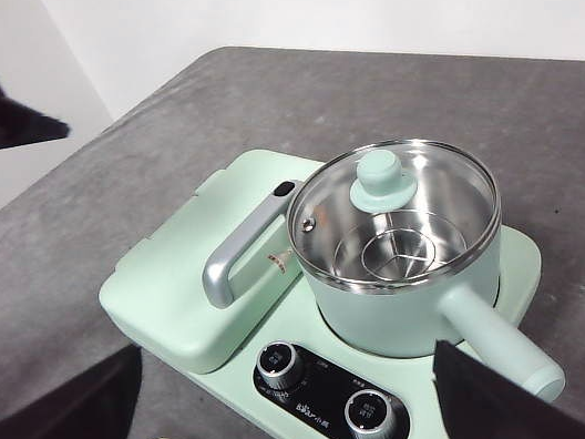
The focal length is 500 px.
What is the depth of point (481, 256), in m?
0.334
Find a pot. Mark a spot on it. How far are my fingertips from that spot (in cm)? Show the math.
Where the fingertips would meet: at (291, 358), depth ≈ 12.3 cm
Pot: at (394, 223), depth ≈ 40.7 cm
Forward = object depth − fingertip depth = 40.7 − 12.3 = 28.4 cm
Right of the fingertips ≈ 8.7 cm
Down from the fingertips ≈ -4.2 cm
Distance = √(forward² + right² + down²) = √(28.4² + 8.7² + (-4.2)²) = 30.0 cm
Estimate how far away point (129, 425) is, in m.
0.115
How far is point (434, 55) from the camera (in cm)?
80.1
